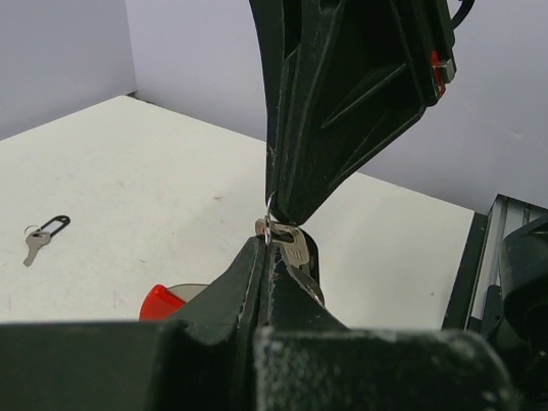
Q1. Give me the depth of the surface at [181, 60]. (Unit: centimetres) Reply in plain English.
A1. Somewhere near 77.9 cm.

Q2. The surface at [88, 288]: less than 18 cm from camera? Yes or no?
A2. no

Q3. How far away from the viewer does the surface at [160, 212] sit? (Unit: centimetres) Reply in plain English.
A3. Roughly 52.5 cm from the viewpoint.

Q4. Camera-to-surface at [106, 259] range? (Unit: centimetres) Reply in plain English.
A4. Depth: 45.1 cm.

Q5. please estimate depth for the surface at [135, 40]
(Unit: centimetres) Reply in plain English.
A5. 81.2 cm.

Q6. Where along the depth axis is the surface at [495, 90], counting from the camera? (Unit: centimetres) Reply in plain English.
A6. 53.1 cm from the camera.

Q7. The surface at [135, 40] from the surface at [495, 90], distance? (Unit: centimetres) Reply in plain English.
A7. About 67.0 cm, straight-line.

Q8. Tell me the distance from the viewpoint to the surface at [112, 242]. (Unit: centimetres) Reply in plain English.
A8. I'd estimate 47.5 cm.

